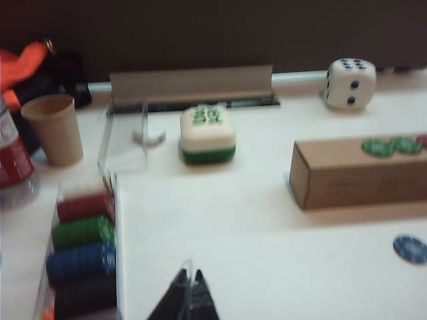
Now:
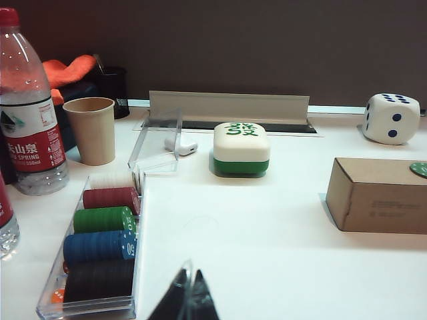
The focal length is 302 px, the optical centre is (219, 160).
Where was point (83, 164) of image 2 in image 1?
[51, 167]
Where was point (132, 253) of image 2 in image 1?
[112, 263]
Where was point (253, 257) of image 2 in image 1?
[225, 248]
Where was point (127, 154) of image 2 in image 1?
[95, 150]
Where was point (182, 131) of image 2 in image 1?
[148, 118]
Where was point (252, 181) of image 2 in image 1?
[221, 168]
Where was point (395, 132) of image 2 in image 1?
[353, 99]
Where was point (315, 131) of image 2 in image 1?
[279, 103]
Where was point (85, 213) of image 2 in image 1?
[62, 228]
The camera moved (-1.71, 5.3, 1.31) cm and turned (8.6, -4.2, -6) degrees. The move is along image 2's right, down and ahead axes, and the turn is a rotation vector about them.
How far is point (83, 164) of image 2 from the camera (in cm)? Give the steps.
In image 1: (51, 167)
Lens distortion: small
Without the rotation = (51, 167) rotated by (-8.6, 4.2, 6) degrees = (75, 196)
Parallax in y = 196 − 164 = 32 px
Pixels from centre = 196 − 160 = 36 px
Depth = (focal length × move down − pixels from centre × move ahead) ÷ parallax = (302 × 5.3 − 36 × 1.31) ÷ 32 = (1600.6 − 47.16) ÷ 32 = 1553.44 ÷ 32 = 48.5 cm
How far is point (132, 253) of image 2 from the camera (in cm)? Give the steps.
In image 1: (112, 263)
Lens distortion: small
Without the rotation = (112, 263) rotated by (-8.6, 4.2, 6) degrees = (118, 302)
Parallax in y = 302 − 253 = 49 px
Pixels from centre = 302 − 160 = 142 px
Depth = (focal length × move down − pixels from centre × move ahead) ÷ parallax = (302 × 5.3 − 142 × 1.31) ÷ 49 = (1600.6 − 186.02) ÷ 49 = 1414.58 ÷ 49 = 28.9 cm
